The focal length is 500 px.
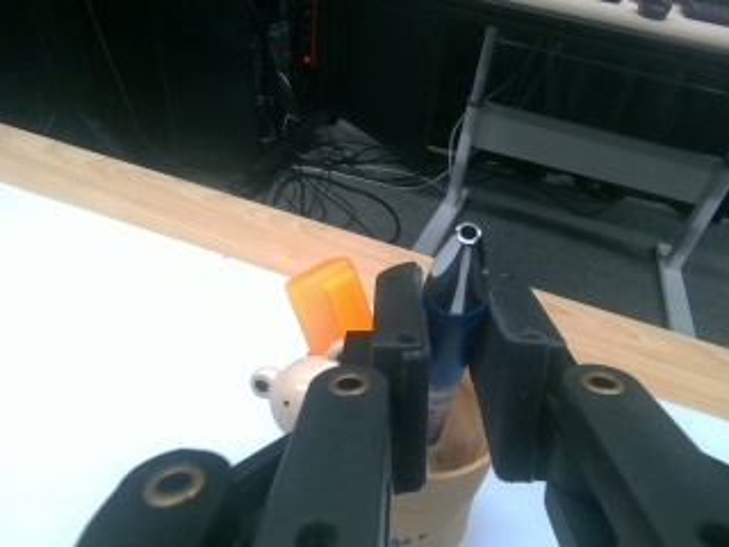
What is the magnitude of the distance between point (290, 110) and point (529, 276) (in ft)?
3.436

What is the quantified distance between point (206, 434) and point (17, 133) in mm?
418

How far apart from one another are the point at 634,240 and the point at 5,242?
1.846m

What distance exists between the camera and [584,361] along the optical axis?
0.325 metres

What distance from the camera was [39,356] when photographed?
268 millimetres

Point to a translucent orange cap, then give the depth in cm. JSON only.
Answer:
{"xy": [331, 301], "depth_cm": 16.8}

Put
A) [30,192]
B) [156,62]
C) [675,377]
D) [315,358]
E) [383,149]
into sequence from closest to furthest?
[315,358] → [675,377] → [30,192] → [156,62] → [383,149]

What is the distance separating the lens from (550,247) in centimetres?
163.8

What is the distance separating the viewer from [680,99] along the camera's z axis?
1643 millimetres

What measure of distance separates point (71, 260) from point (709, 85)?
6.204 ft

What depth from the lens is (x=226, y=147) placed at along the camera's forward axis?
1.489m

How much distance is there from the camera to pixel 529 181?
2014 millimetres

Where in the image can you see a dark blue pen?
(454, 308)

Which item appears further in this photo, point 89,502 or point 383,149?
point 383,149

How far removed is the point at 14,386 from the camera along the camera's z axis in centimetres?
25.3

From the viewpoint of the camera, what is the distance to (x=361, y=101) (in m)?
1.903

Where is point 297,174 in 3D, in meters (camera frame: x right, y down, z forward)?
(-0.238, -0.356, 1.794)

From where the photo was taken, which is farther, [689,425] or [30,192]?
[30,192]

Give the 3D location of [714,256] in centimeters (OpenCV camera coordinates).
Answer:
(125.4, -6.2, 169.4)
